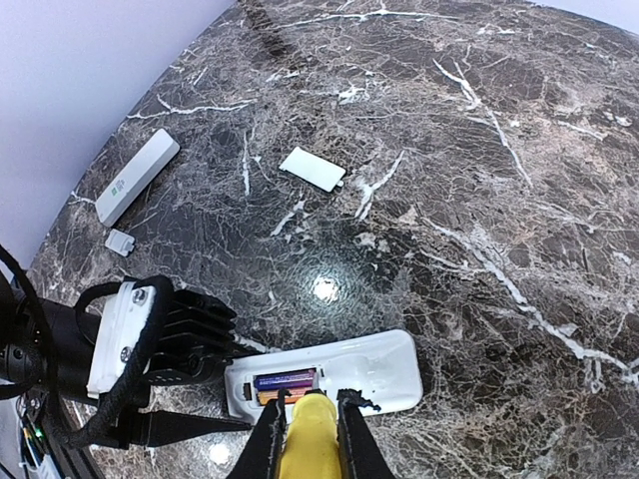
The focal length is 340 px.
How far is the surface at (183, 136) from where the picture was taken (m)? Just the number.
0.40
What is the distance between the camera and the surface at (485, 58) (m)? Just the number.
0.27
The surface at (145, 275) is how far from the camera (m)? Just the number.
0.32
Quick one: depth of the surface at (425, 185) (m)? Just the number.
0.25
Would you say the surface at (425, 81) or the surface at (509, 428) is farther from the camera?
surface at (425, 81)
